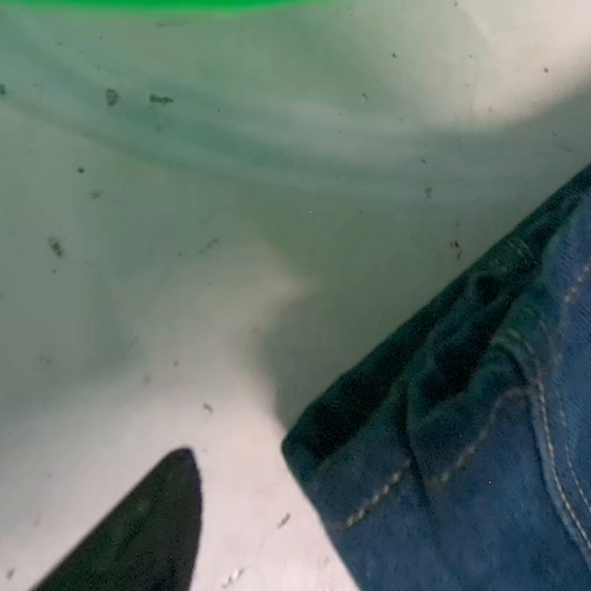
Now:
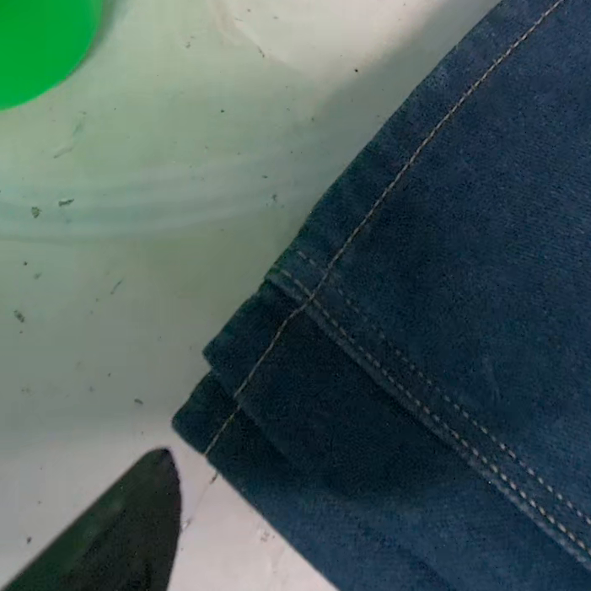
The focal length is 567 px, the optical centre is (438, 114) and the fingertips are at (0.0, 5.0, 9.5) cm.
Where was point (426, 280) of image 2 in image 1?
[587, 354]
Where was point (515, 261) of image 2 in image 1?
out of view
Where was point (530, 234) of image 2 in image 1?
out of view
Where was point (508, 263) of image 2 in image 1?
out of view
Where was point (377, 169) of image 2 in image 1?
out of view
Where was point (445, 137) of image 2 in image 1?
out of view
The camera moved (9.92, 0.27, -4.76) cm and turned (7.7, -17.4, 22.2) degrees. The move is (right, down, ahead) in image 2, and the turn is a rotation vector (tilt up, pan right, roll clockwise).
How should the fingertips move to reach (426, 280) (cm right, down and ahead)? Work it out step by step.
Match in image 1: (587, 354)
Lens distortion: small
With the camera's turn undone = (587, 354) rotated by (-7.7, 17.4, -22.2) degrees = (933, 368)
Parallax in x = 933 − 426 = 507 px
Pixels from centre = 933 − 438 = 495 px
Depth = (focal length × move right − pixels from centre × move ahead) / parallax = (567 × 9.92 − 495 × (-4.76)) / 507 = (5624.64 − (-2356.2)) / 507 = 7980.84 / 507 = 15.7 cm
Right of the camera ≈ -0.3 cm
Down from the camera ≈ 4.3 cm
Offset = (right, down, depth) − fingertips = (-0.3, 4.3, 15.7) − (0.0, 5.0, 9.5) = (-0.3, -0.7, 6.2) cm
Between the fingers? no
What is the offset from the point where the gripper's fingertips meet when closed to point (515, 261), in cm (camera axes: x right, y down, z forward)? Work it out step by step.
Match in image 1: out of view, so can't triangulate
Estimated depth ≈ 15.6 cm
Right of the camera ≈ 2.1 cm
Down from the camera ≈ 3.8 cm
Offset = (right, down, depth) − fingertips = (2.1, 3.8, 15.6) − (0.0, 5.0, 9.5) = (2.1, -1.2, 6.1) cm
Between the fingers? no
